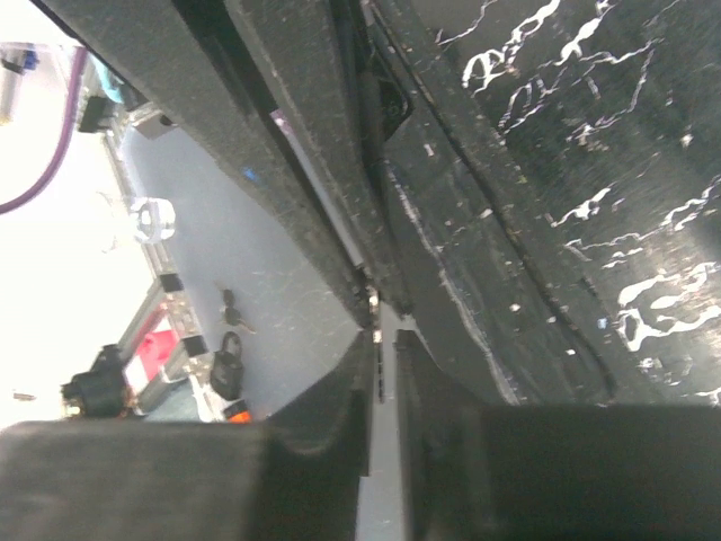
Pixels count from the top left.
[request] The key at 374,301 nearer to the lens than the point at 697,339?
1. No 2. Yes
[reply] 2
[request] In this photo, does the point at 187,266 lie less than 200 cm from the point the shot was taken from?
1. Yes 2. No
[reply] 1
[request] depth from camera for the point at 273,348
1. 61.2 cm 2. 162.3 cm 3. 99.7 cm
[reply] 1
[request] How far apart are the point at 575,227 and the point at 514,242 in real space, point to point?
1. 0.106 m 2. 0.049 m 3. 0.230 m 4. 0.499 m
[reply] 2
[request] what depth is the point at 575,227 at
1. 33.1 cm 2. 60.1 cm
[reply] 1
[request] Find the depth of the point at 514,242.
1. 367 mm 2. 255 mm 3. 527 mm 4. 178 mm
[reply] 1
